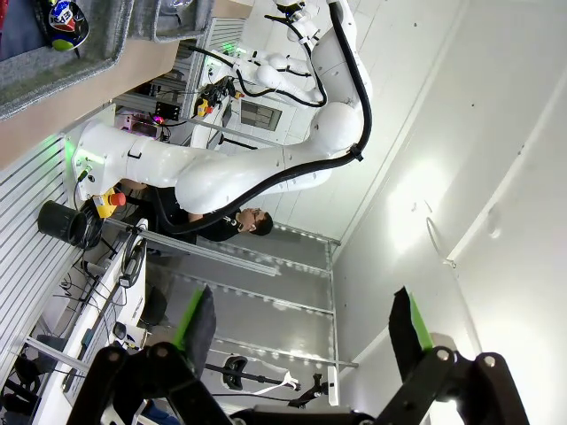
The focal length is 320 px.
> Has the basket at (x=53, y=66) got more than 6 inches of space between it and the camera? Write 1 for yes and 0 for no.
1
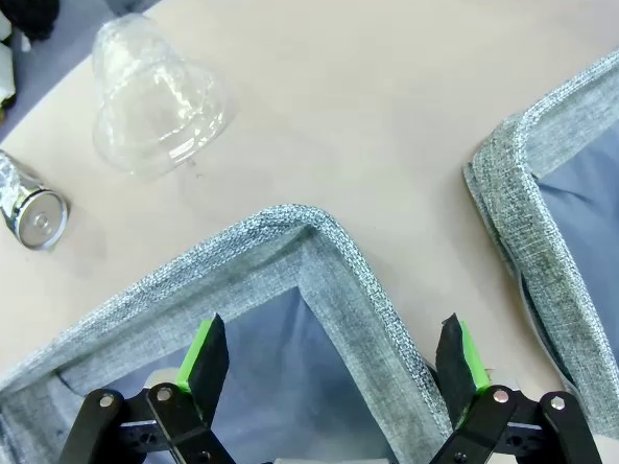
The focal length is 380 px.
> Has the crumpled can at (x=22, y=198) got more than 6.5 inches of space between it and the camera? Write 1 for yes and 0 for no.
1
